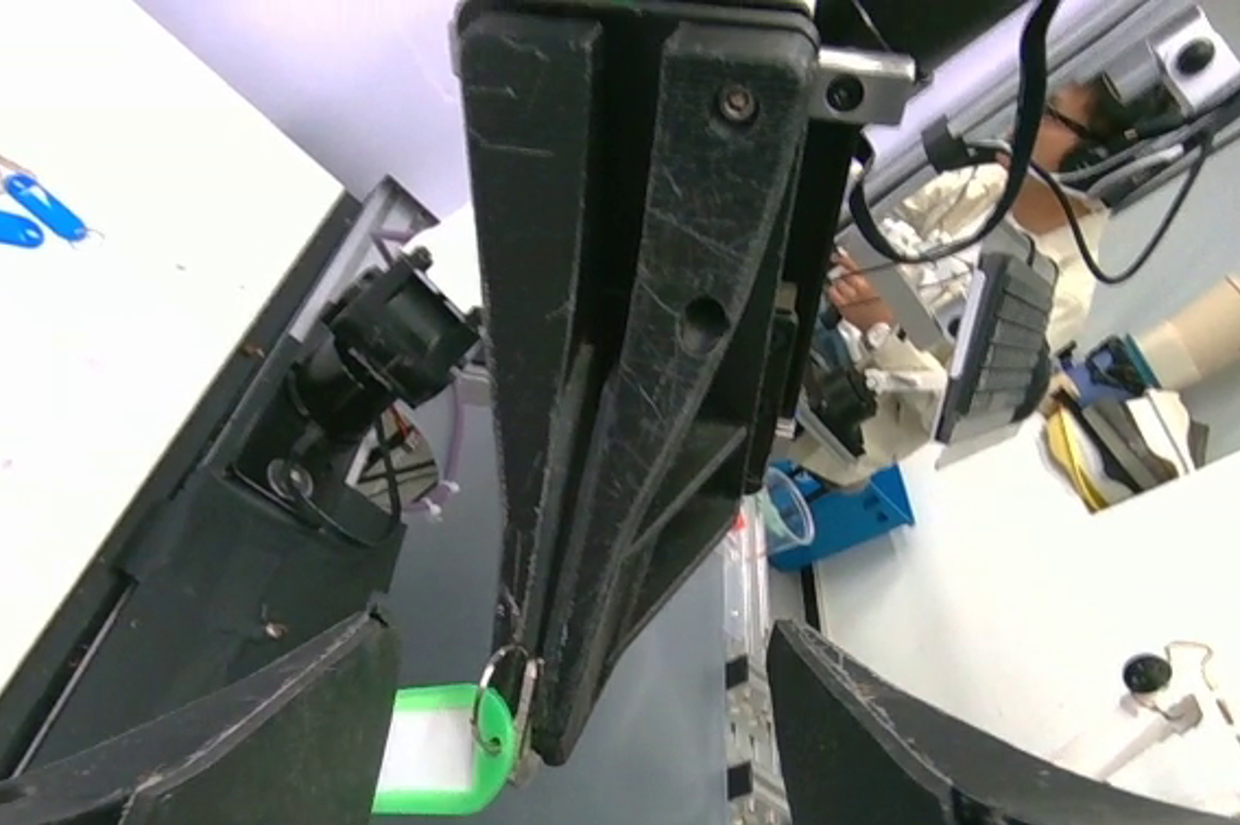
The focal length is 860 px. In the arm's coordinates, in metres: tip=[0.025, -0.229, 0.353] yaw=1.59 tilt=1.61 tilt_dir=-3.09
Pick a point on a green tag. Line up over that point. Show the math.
Green tag: pixel (452, 751)
Where the gripper would land: (577, 632)
Error right in the picture ≈ -0.004 m
Error up in the picture ≈ -0.015 m
Picture right, in the arm's axes = (cos(yaw), sin(yaw)) = (cos(1.59), sin(1.59)) = (-0.019, 1.000)
Picture up, in the arm's axes = (-sin(yaw), cos(yaw)) = (-1.000, -0.019)
Move = error right × picture right + error up × picture up = -0.004 × (-0.019, 1.000) + (-0.015) × (-1.000, -0.019) = (0.015, -0.004) m
Target = tip + move = (0.025, -0.229) + (0.015, -0.004) = (0.040, -0.233) m
Length of the move = √(0.015² + (-0.004)²) = 0.016 m
Lined up to begin with (within 0.02 m)? 0.016 < 0.02, so yes
